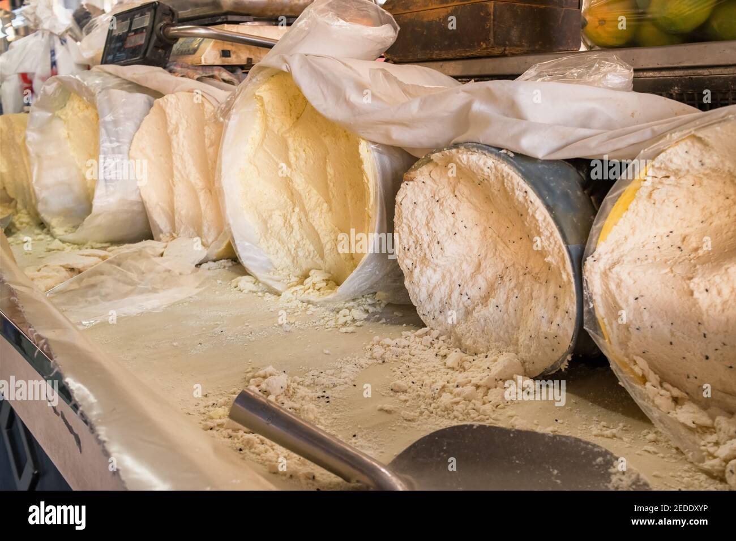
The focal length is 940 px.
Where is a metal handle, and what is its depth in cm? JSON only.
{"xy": [312, 442], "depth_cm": 63.7}
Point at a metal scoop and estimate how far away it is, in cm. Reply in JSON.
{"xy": [444, 455], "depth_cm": 65.4}
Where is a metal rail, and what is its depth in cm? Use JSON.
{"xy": [215, 34], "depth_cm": 130.2}
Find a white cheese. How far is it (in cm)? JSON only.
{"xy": [485, 258], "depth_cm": 81.4}
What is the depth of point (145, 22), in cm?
136.1
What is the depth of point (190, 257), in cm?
111.8
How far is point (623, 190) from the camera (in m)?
0.70
